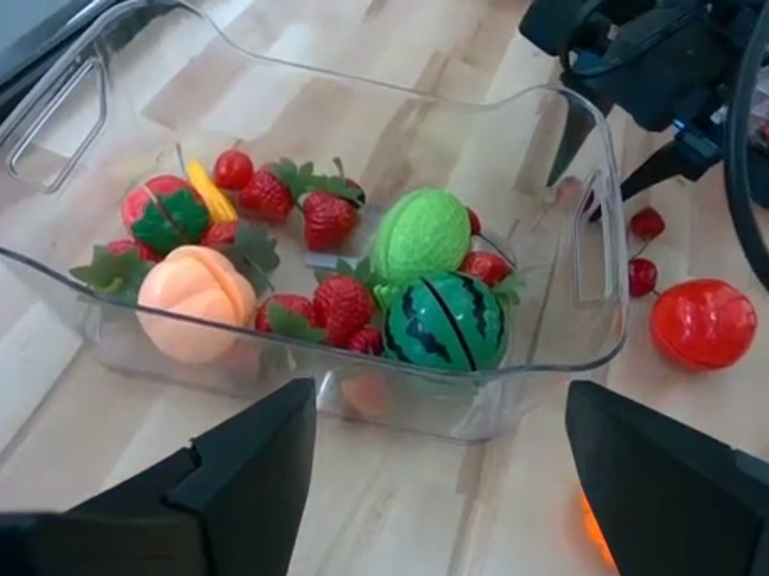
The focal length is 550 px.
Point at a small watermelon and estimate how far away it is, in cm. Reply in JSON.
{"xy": [444, 329], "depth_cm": 24.6}
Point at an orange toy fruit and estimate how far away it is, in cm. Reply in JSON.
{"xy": [704, 319], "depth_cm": 29.9}
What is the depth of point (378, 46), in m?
0.459
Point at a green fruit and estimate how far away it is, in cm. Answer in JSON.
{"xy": [425, 229], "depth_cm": 29.6}
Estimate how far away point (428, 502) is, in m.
0.262
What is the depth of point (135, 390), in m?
0.270
